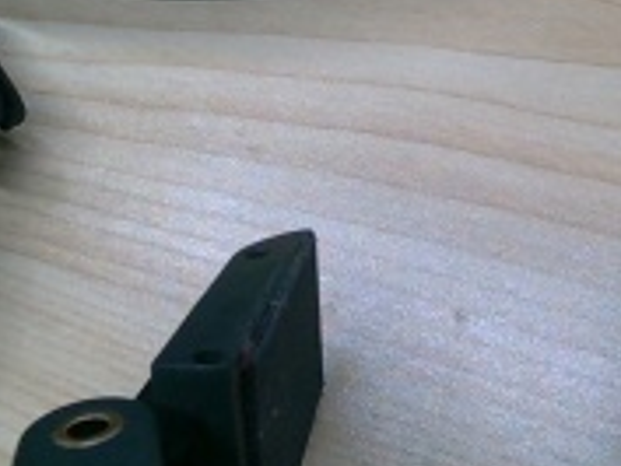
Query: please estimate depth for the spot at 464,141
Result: about 5.0 in
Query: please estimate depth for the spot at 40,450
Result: about 2.5 in
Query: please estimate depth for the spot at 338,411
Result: about 4.2 in
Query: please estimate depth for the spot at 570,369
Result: about 4.1 in
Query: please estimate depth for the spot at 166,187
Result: about 5.2 in
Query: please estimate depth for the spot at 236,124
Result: about 5.4 in
